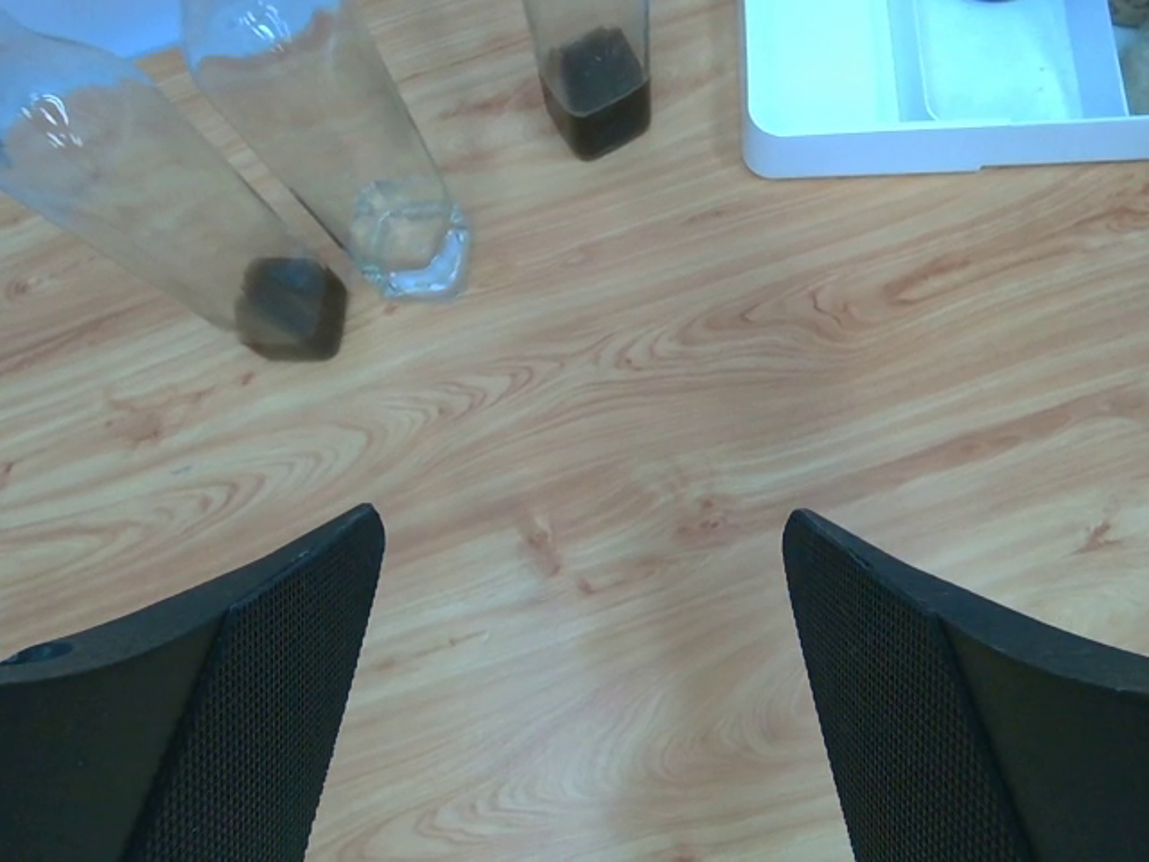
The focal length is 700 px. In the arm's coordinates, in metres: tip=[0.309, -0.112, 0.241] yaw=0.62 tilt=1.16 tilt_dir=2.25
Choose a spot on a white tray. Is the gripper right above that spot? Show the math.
White tray: pixel (855, 85)
Where the gripper would land: (639, 601)
Gap right in the image ≈ 0.138 m
Gap up in the image ≈ 0.305 m
Image right, in the arm's axes = (cos(yaw), sin(yaw)) = (cos(0.62), sin(0.62)) = (0.814, 0.581)
Image up, in the arm's axes = (-sin(yaw), cos(yaw)) = (-0.581, 0.814)
Move = gap right × image right + gap up × image up = 0.138 × (0.814, 0.581) + 0.305 × (-0.581, 0.814) = (-0.065, 0.328) m
Goal = tip + move = (0.309, -0.112) + (-0.065, 0.328) = (0.244, 0.216) m
Length of the move = √((-0.065)² + 0.328²) = 0.334 m
Lined up (within 0.02 m)? 0.334 ≥ 0.02, so no
